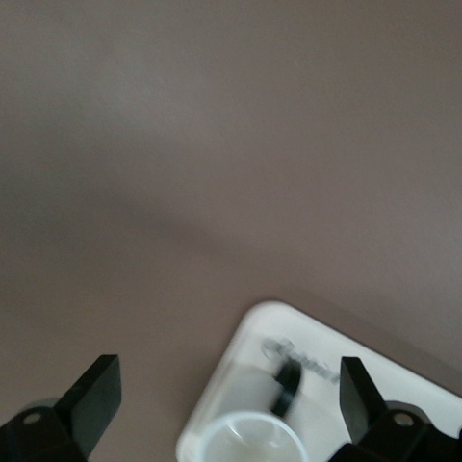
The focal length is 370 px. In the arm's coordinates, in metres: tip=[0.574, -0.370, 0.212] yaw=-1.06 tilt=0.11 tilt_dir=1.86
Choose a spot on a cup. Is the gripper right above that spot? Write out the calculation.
Cup: pixel (248, 432)
Spot straight below the gripper: (266, 282)
Offset right in the image ≈ -0.021 m
Offset up in the image ≈ -0.159 m
Image right, in the arm's axes = (cos(yaw), sin(yaw)) = (cos(-1.06), sin(-1.06)) = (0.489, -0.872)
Image up, in the arm's axes = (-sin(yaw), cos(yaw)) = (0.872, 0.489)
Move = offset right * image right + offset up * image up = -0.021 * (0.489, -0.872) + (-0.159) * (0.872, 0.489) = (-0.149, -0.059) m
New position = tip + move = (0.574, -0.370) + (-0.149, -0.059) = (0.425, -0.429) m
Length of the move = sqrt((-0.149)^2 + (-0.059)^2) = 0.160 m
Lined up (within 0.02 m)? 0.160 >= 0.02, so no
